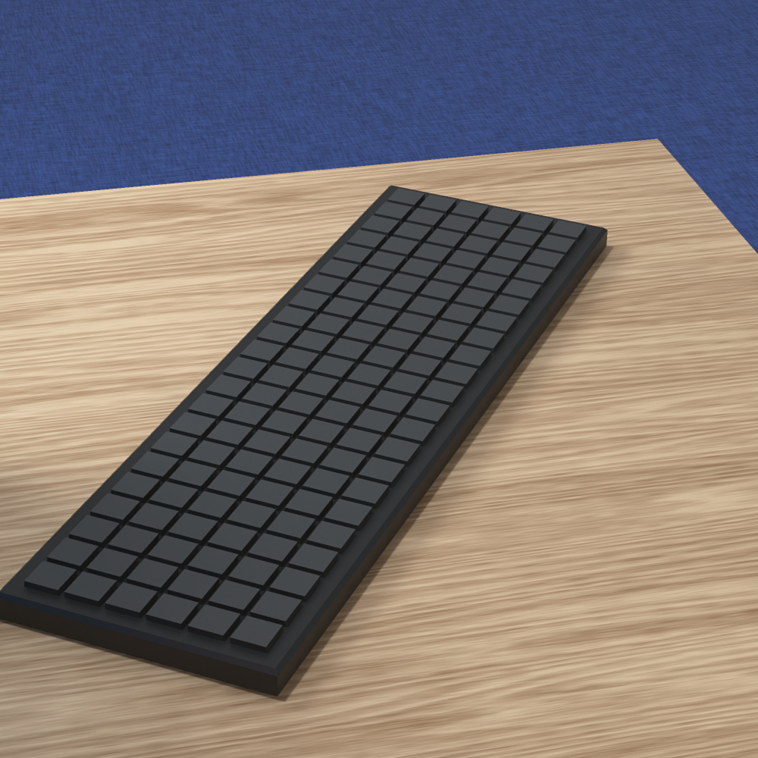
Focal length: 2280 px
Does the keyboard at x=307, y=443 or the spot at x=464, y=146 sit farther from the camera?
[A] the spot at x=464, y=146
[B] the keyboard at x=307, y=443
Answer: A
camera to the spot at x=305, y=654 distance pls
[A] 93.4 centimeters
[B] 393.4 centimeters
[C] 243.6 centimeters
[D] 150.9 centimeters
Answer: A
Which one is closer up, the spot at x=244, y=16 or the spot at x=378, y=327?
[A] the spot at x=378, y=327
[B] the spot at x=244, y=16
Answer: A
